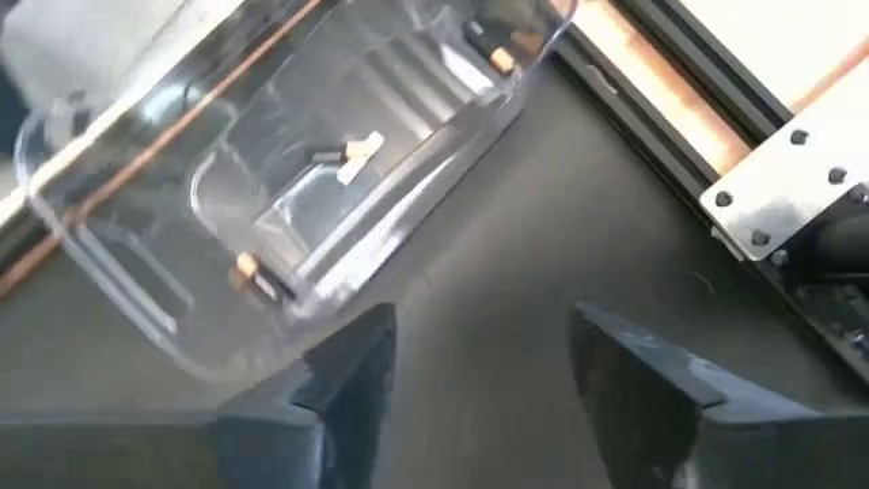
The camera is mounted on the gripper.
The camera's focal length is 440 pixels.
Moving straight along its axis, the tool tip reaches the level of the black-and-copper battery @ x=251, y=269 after 18.9cm.
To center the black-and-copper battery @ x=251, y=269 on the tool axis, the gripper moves 14.3cm to the left and 6.6cm down.
